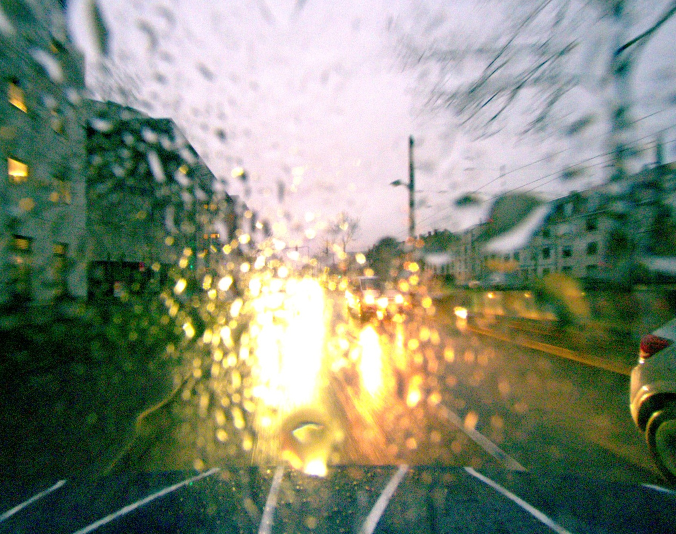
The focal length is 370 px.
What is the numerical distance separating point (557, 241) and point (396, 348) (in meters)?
58.5

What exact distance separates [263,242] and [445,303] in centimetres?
3115

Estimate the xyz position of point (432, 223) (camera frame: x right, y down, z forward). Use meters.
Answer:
(11.13, -5.23, 47.58)

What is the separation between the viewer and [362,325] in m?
14.9

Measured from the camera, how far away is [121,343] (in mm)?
7804

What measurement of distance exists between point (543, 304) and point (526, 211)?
7034 centimetres

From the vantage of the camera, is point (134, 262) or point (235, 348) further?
point (134, 262)

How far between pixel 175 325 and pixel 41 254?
34.3ft

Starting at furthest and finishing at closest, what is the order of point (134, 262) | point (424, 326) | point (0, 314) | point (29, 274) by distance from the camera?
point (134, 262) > point (29, 274) > point (424, 326) > point (0, 314)

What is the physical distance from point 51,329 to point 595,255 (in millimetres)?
58872

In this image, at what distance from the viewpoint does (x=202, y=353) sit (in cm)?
763

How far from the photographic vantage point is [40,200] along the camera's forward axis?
15444mm

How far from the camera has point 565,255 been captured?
57081 millimetres

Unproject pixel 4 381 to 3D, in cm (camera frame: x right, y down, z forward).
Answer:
(-503, 172, 473)

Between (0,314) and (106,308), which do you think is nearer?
(0,314)

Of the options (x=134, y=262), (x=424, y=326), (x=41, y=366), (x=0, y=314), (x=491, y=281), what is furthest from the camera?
(x=491, y=281)

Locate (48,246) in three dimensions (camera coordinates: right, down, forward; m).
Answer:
(-14.17, -1.03, 15.96)

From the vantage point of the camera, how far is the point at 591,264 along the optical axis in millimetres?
52865

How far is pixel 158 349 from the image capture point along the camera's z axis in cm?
758

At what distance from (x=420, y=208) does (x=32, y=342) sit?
54.6 feet

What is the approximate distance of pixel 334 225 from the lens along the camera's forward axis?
4551cm

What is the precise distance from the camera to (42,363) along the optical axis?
5702 mm

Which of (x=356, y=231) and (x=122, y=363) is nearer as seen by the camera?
(x=122, y=363)
